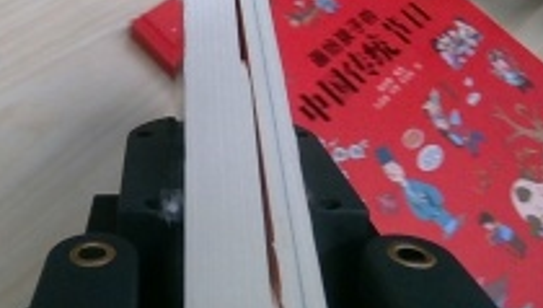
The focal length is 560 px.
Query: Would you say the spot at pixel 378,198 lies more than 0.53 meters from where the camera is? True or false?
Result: False.
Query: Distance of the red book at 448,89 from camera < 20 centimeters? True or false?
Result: False.
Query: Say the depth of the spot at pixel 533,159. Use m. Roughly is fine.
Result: 0.31 meters or so.
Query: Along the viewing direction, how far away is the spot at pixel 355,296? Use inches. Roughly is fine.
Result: Roughly 3 inches from the viewpoint.
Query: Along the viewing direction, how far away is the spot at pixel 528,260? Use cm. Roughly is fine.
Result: 29 centimeters from the camera.
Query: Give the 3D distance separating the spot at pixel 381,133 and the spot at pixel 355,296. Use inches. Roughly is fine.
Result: My estimate is 8 inches.
